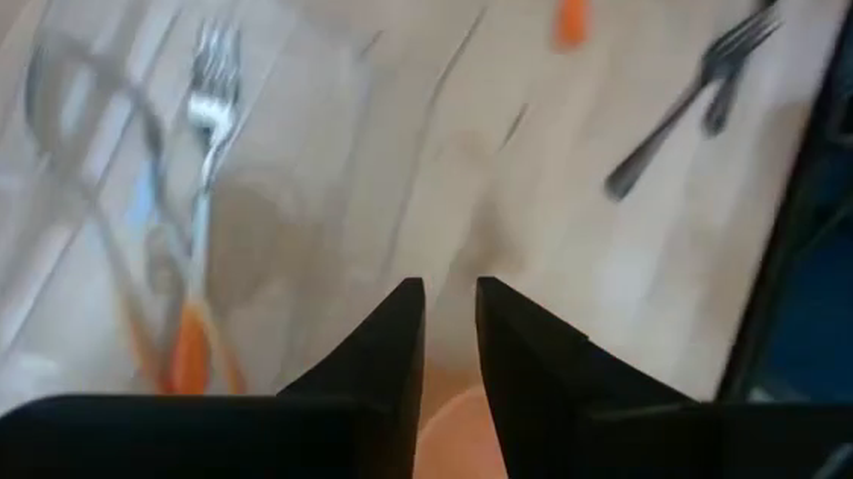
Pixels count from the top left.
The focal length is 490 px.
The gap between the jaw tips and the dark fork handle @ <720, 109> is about 0.336 meters.
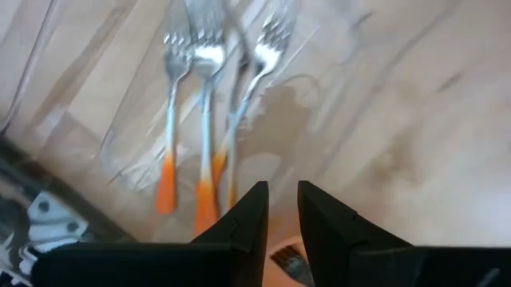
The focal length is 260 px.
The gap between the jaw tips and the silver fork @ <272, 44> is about 0.140 meters.
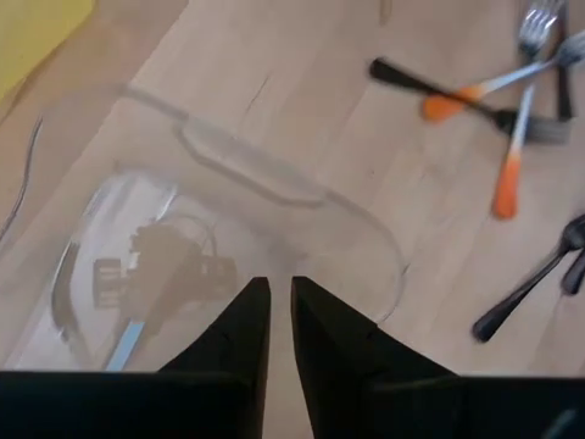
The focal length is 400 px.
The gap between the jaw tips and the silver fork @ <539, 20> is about 0.378 meters.
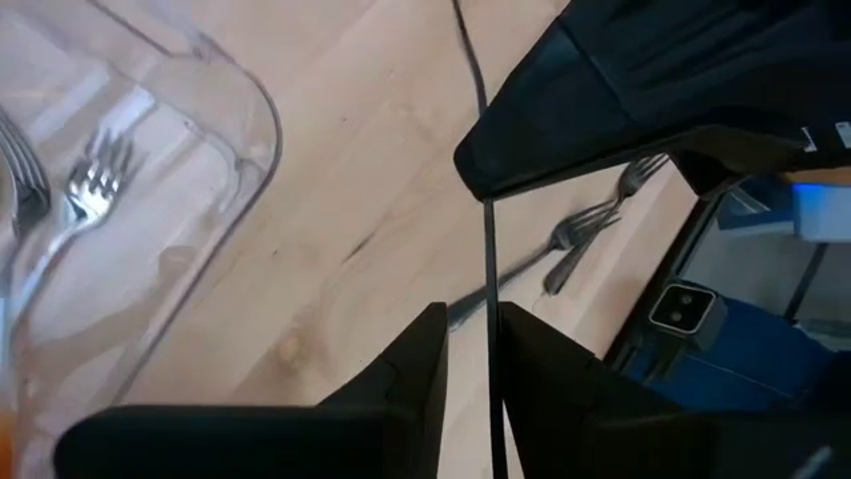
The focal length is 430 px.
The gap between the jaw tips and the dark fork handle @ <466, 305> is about 0.209 meters.
